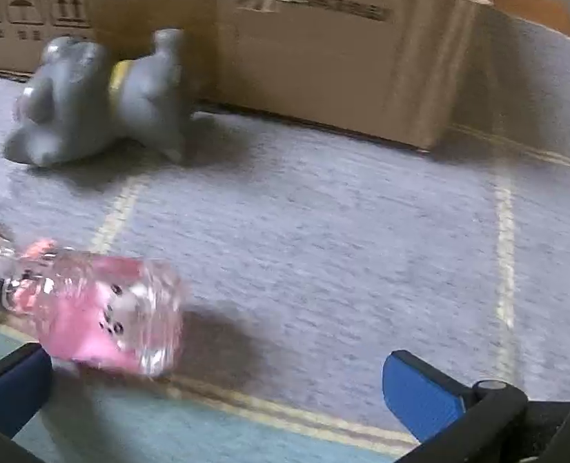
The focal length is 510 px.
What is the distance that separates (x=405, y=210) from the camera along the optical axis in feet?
0.645

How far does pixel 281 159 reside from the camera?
204 mm

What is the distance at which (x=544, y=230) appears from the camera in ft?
0.658

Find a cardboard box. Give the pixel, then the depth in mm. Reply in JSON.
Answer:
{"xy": [210, 34], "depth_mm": 186}

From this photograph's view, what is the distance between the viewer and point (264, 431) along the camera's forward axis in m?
0.139

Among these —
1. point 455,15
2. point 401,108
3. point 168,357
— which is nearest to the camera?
point 168,357

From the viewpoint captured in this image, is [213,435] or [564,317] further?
[564,317]

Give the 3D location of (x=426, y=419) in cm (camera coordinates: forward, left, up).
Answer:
(10.8, -3.3, -4.2)

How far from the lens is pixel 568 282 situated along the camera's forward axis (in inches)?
7.28

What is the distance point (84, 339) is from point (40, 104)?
9.1 centimetres

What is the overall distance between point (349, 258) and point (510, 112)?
14.0cm

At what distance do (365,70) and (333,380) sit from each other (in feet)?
0.369

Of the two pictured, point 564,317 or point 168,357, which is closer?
point 168,357

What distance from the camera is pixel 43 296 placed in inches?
5.04

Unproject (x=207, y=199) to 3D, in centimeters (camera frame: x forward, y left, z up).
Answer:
(18.8, 2.8, 1.2)

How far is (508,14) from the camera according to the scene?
32.8cm

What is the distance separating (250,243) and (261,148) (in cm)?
4.7

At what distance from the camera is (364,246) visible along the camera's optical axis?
7.20 inches
